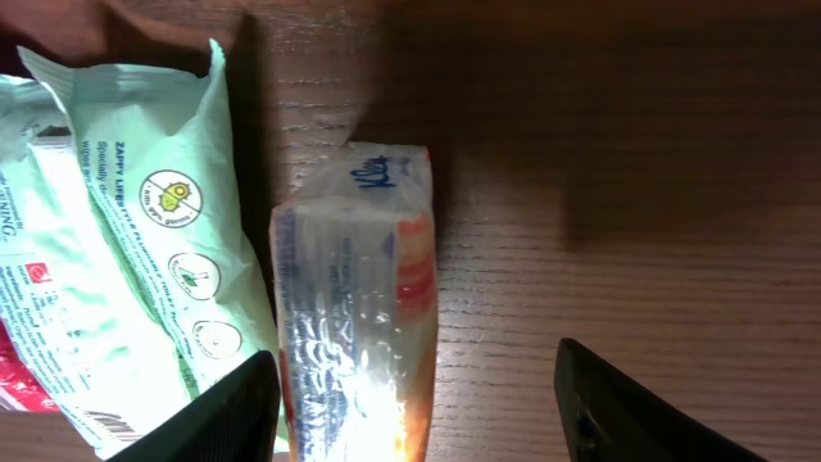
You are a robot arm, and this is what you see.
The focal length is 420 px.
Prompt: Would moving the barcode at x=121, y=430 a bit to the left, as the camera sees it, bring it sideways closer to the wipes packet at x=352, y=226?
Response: No.

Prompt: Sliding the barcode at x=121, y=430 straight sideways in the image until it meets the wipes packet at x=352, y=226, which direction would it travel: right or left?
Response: Right.

